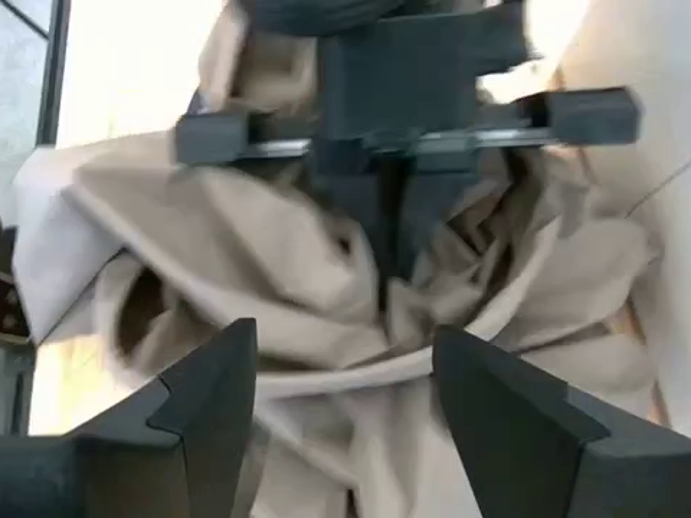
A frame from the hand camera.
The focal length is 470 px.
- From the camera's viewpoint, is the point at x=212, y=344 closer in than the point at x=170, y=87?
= yes
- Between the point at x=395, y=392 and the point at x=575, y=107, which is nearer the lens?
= point at x=575, y=107
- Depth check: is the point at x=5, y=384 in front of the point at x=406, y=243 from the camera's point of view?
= no
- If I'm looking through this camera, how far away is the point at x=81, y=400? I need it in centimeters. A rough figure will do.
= 32
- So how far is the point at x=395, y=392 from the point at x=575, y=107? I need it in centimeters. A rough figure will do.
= 15
